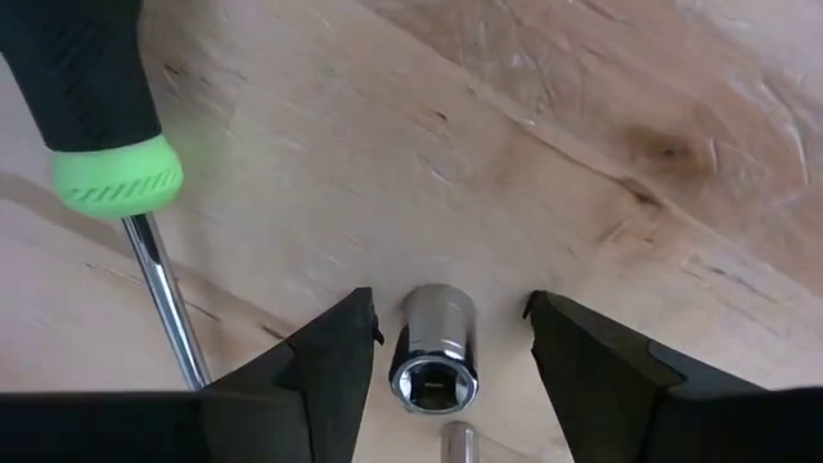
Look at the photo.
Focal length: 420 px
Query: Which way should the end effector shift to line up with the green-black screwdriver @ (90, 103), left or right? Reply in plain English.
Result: The lateral correction needed for the green-black screwdriver @ (90, 103) is to the left.
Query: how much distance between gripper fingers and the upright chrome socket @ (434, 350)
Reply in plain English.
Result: The upright chrome socket @ (434, 350) lies roughly 19mm from the fingertips.
